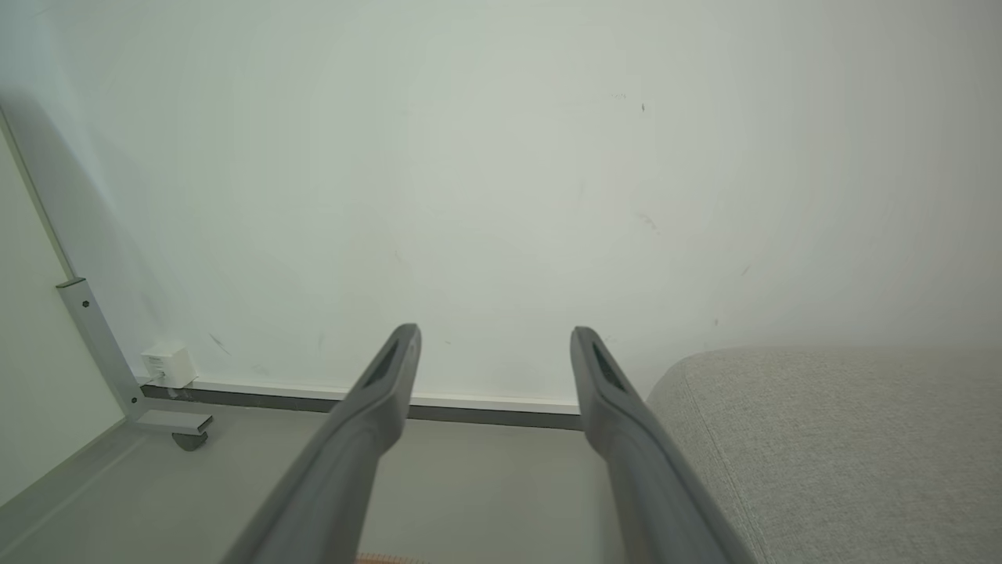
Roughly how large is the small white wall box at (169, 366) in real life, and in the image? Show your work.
Real span ≈ 10.5 cm
Edge pixels: (163, 344), (175, 388)
Apparent span = √((175 - 163)² + (388 - 344)²) = 46 px
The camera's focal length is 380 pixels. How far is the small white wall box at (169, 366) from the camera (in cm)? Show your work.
Distance = focal length × real span / apparent span = 380 × 10.5 / 46 = 86.7 cm
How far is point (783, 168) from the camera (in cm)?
52.6
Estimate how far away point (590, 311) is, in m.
0.671
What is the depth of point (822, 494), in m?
0.245
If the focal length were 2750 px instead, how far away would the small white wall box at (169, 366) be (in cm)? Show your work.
Distance = focal length × real span / apparent span = 2750 × 10.5 / 46 = 627.7 cm
